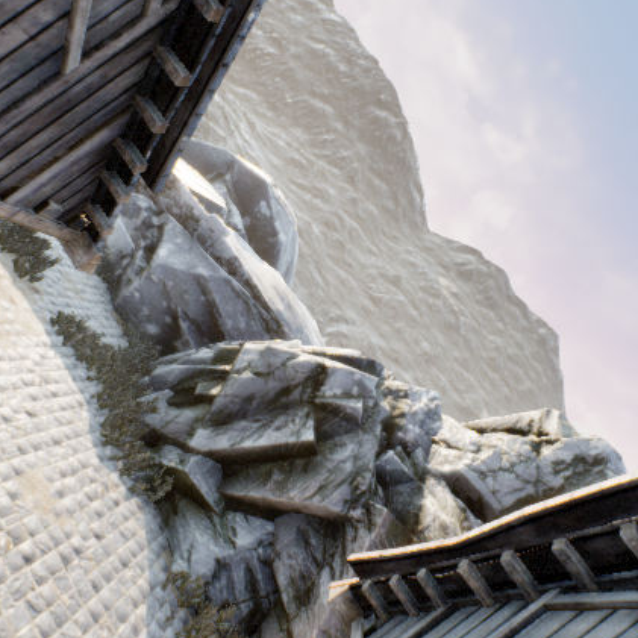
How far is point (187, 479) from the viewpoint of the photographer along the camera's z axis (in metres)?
9.05

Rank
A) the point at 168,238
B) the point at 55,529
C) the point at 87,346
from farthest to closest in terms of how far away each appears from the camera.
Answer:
the point at 168,238 > the point at 87,346 > the point at 55,529

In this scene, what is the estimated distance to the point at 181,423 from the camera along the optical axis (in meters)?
9.85

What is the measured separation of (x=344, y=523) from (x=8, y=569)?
5289 millimetres

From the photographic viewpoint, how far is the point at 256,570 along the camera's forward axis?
8.85m

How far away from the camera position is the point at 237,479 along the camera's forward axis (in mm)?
9389

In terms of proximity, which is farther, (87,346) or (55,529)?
(87,346)

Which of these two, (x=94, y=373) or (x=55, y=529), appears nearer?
(x=55, y=529)

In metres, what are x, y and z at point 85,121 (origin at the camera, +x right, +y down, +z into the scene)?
(-1.57, -1.34, 3.13)

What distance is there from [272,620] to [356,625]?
4830mm

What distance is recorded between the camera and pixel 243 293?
1359 centimetres

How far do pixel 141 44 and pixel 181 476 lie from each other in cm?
774

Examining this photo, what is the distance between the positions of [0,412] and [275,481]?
453 cm

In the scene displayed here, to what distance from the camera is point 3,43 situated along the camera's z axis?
2313 mm

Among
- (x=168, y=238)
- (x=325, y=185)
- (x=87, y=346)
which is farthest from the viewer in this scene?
(x=325, y=185)

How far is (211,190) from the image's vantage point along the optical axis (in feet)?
65.9

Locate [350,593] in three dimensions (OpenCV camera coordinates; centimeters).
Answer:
(28, 238, 463)

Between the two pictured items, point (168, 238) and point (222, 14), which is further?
point (168, 238)

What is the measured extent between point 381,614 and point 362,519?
4699mm

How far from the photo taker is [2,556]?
224 inches

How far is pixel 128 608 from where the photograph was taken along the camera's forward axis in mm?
6923

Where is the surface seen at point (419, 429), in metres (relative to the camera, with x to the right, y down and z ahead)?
(2.09, 2.23, 10.51)

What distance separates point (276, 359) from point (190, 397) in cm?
197
